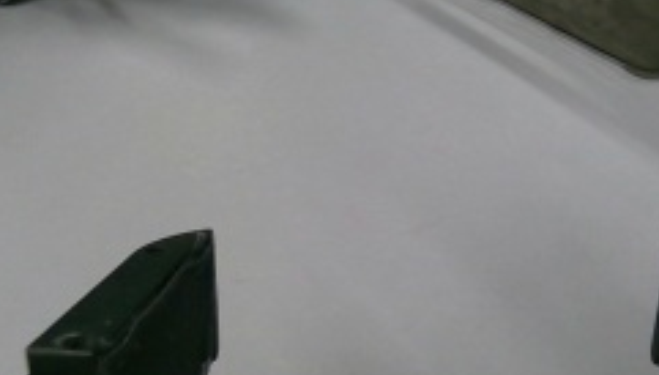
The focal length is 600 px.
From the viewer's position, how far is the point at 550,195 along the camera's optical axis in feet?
0.59

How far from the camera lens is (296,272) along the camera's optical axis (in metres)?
0.18

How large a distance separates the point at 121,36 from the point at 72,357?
26.3 centimetres

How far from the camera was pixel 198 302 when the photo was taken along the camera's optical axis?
8.7 cm

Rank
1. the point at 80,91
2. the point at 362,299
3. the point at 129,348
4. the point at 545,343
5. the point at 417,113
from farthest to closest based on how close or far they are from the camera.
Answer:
1. the point at 80,91
2. the point at 417,113
3. the point at 362,299
4. the point at 545,343
5. the point at 129,348

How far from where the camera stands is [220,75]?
0.26 metres

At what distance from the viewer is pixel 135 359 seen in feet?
0.23

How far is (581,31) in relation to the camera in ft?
0.73

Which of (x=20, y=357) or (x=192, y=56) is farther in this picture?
(x=192, y=56)

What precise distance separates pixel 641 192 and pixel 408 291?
7.8cm

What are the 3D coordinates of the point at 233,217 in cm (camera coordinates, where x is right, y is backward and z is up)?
(-3.1, -20.2, -1.0)

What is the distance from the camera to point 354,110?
0.23 m

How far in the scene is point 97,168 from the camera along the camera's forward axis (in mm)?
235

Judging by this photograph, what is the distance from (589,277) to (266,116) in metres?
0.13

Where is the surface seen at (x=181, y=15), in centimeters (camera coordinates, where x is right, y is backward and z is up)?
(-7.1, -30.2, 8.4)

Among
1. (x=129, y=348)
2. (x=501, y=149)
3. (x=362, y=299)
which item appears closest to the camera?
(x=129, y=348)

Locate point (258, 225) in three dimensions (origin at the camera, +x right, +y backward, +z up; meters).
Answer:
(-0.023, -0.198, -0.013)

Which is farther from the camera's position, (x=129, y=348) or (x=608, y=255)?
(x=608, y=255)

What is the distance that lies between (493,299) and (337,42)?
14.2 centimetres

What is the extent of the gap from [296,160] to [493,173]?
0.228 ft

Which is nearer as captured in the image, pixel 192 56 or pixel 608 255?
pixel 608 255

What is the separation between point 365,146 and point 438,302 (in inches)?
2.75

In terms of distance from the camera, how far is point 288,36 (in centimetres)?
27.0
